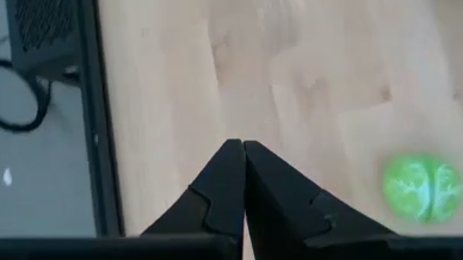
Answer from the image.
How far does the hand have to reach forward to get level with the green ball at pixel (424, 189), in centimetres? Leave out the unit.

12.7

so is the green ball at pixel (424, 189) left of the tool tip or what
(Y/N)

N

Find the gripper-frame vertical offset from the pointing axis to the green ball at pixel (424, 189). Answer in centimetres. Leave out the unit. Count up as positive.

-9.5

